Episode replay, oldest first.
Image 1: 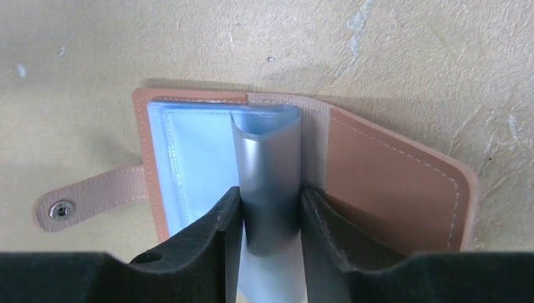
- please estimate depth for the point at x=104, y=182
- 6.9 inches.
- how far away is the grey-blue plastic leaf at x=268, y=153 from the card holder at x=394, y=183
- 1.8 inches.
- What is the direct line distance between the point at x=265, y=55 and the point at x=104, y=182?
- 4.2 inches.
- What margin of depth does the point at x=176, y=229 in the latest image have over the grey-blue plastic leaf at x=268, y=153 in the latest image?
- 2.1 inches.
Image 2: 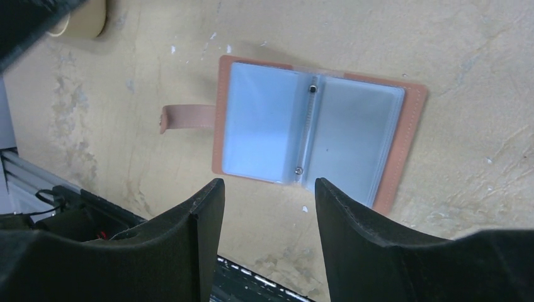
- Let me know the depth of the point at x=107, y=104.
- 14.0 inches.
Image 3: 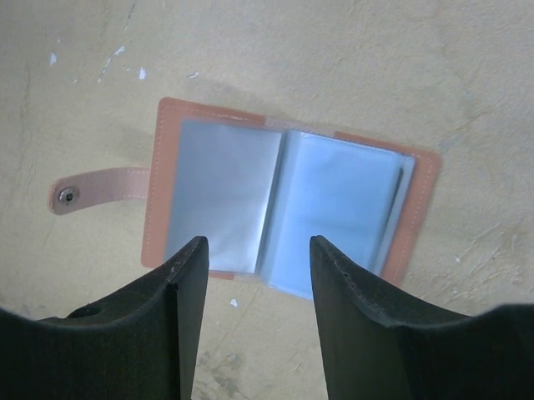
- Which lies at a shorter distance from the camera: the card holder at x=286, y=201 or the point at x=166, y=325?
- The point at x=166, y=325.
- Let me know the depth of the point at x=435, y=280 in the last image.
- 8.3 inches.
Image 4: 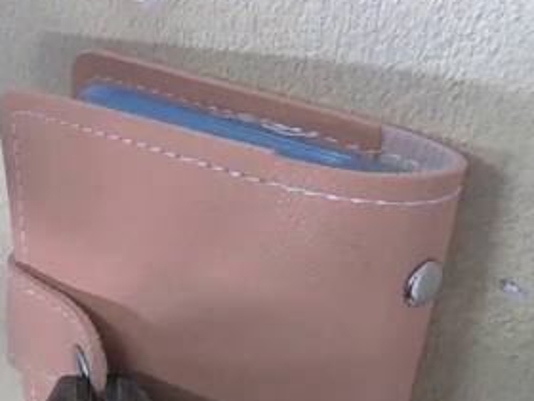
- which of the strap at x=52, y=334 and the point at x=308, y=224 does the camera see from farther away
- The strap at x=52, y=334.
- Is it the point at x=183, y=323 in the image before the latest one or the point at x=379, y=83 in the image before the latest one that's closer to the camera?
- The point at x=183, y=323 in the image before the latest one.
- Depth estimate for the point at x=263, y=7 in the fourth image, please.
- 5.1 inches.
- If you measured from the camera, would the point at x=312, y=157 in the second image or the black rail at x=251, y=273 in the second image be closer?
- The point at x=312, y=157 in the second image.
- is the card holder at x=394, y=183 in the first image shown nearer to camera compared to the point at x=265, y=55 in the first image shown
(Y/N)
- Y.
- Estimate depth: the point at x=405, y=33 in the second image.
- 7.3 inches.
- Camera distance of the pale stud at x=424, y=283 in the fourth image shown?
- 4.6 inches.
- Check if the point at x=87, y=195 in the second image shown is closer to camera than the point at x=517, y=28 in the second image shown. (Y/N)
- N.
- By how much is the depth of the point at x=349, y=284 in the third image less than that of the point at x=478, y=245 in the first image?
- 1.6 inches.
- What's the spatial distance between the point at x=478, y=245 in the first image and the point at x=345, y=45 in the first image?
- 3.7 inches.
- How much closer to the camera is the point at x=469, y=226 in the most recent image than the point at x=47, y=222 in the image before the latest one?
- 6.2 inches.
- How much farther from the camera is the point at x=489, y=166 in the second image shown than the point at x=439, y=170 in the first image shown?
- 3.1 inches.
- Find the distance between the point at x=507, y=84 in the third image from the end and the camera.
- 6.6 inches.
